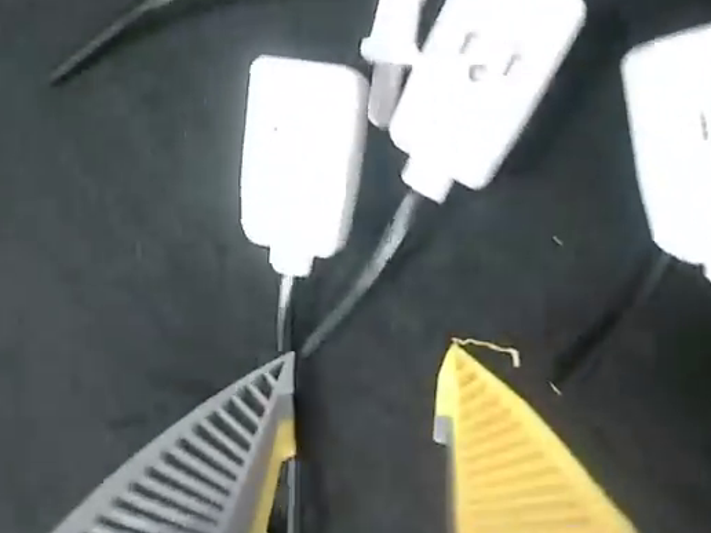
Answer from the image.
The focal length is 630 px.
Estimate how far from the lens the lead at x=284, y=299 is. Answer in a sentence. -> In this image, the depth of the lead at x=284, y=299 is roughly 7.6 in.
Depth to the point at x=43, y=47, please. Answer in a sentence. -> Seen from the camera, the point at x=43, y=47 lies at a depth of 7.9 in.
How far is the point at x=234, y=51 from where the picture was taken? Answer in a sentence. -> In this image, the depth of the point at x=234, y=51 is roughly 7.3 in.
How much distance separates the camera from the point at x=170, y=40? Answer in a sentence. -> The range from the camera to the point at x=170, y=40 is 7.5 in.
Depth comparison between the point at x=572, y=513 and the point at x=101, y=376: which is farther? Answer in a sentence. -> Ranking the point at x=572, y=513 and the point at x=101, y=376 by depth, the farther comes out as the point at x=101, y=376.
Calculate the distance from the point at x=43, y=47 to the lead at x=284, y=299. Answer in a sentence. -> The Euclidean distance from the point at x=43, y=47 to the lead at x=284, y=299 measures 4.5 in.
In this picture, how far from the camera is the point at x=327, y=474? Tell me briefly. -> The camera depth at the point at x=327, y=474 is 7.8 in.
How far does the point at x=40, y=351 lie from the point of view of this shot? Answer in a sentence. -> From where the picture was taken, the point at x=40, y=351 is about 8.6 in away.
